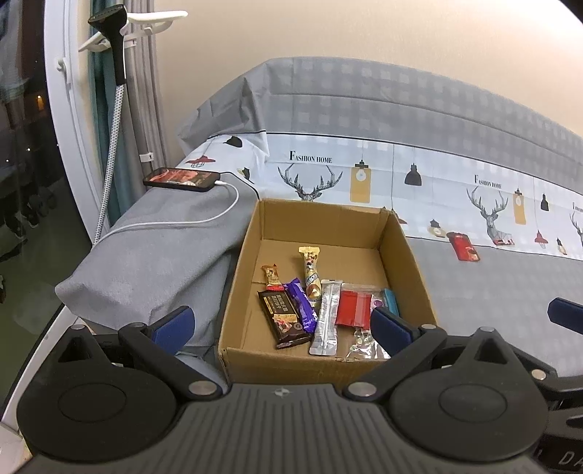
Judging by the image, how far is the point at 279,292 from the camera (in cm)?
46.6

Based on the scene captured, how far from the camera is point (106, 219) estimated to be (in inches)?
35.27

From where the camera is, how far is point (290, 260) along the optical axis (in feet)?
1.81

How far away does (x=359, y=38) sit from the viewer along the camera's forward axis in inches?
27.83

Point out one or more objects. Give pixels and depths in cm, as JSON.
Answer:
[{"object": "purple bar", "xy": [302, 305], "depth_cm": 43.7}, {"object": "red packet", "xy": [353, 308], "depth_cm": 43.1}, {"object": "brown cardboard box", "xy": [408, 252], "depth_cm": 44.3}, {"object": "silver stick pack", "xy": [328, 315], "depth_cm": 42.6}, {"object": "gold bar", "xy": [312, 272], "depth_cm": 48.7}, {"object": "phone", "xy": [181, 179], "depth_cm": 51.6}]

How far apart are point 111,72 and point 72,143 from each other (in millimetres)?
372

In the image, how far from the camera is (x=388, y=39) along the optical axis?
687 millimetres

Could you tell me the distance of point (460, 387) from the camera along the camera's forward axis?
2.02 inches

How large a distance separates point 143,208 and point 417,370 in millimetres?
488

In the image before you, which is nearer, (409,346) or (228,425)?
(228,425)

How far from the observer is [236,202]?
0.48 m

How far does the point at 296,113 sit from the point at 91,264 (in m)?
0.68

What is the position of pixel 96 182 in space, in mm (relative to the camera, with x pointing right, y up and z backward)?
(-802, 259, -935)

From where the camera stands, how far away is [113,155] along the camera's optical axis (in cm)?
67.8

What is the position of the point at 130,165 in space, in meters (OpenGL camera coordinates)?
(-0.542, 0.275, -0.819)

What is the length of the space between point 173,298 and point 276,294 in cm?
18.2

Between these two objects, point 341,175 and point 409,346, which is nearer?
point 409,346

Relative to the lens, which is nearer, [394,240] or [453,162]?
[394,240]
